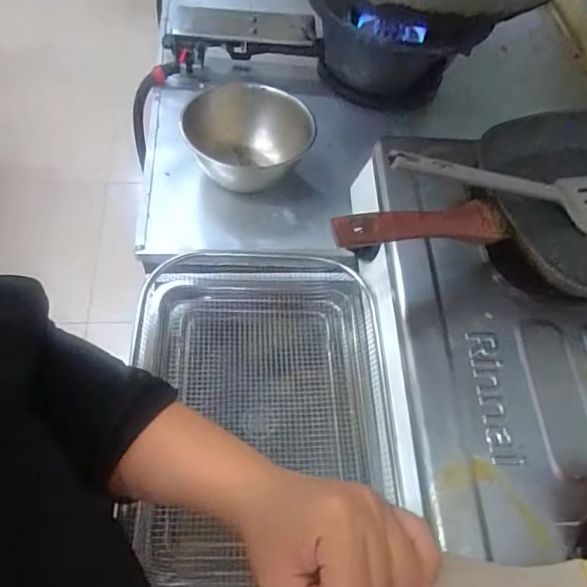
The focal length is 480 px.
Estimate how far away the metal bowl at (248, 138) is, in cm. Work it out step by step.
Edges: (181, 131), (317, 131)
True size ~ 20.1 cm
Apparent size = 317 - 181 = 136 px
Depth = focal length * true size / apparent size = 480 * 20.1 / 136 = 70.9 cm
